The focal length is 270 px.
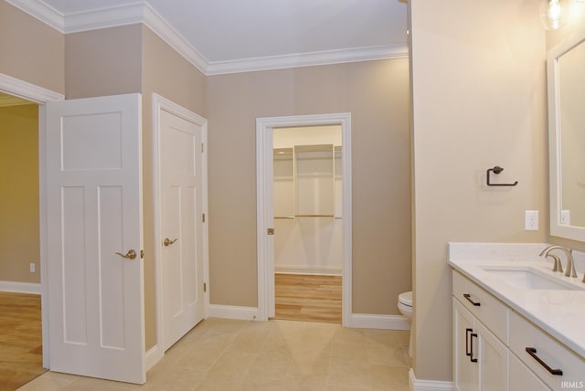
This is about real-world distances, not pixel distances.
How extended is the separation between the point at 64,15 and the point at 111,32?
0.39 meters

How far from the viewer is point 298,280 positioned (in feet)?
14.2

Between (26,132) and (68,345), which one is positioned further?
(26,132)

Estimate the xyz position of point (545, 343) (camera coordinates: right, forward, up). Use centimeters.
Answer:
(85, 92, -50)

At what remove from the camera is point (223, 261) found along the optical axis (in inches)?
118

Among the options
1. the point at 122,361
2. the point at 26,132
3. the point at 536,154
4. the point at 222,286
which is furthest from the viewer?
the point at 26,132

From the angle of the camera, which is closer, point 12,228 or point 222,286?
point 222,286

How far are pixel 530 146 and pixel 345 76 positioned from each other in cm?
169

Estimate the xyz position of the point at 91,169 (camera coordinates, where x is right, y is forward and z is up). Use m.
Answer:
(-1.46, 2.00, 0.19)

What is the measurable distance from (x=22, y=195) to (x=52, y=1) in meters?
3.14

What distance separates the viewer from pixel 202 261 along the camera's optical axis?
2924mm

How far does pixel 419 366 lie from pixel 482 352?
56 cm

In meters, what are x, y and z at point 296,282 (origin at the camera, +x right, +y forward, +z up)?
(0.06, 4.23, -1.35)

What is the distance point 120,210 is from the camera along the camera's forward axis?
196cm

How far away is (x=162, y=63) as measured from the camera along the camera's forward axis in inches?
90.4

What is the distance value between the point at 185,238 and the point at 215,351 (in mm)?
1032

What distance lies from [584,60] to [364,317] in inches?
97.0

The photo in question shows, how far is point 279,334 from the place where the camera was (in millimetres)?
2645

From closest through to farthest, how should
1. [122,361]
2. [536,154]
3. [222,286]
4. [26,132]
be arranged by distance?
[536,154] → [122,361] → [222,286] → [26,132]

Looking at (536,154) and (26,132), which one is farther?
(26,132)

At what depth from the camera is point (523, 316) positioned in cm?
104

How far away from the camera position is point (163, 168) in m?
2.31

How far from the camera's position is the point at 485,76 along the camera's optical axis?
67.2 inches
